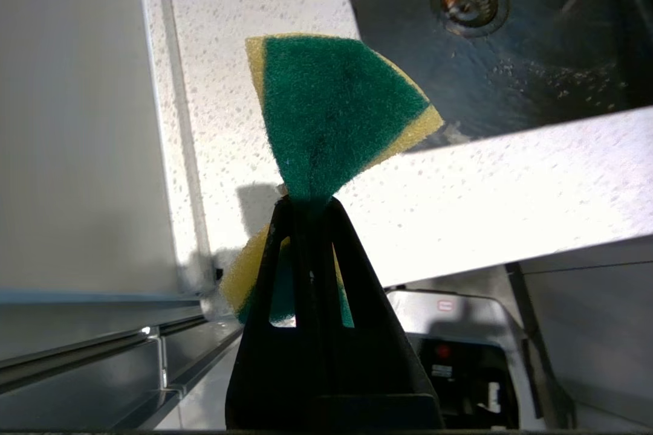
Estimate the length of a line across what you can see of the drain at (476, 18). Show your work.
Real size ≈ 10.0 cm
Opposite edges: (440, 18), (506, 18)
Size in the image = 506 - 440 = 66 px
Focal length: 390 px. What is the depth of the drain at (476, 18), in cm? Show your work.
Distance = focal length × real size / size in the image = 390 × 10.0 / 66 = 59.1 cm
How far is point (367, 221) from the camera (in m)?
0.303
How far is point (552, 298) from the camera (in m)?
0.905
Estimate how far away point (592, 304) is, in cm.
80.1
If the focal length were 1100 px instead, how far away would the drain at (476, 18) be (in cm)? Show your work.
Distance = focal length × real size / size in the image = 1100 × 10.0 / 66 = 166.7 cm
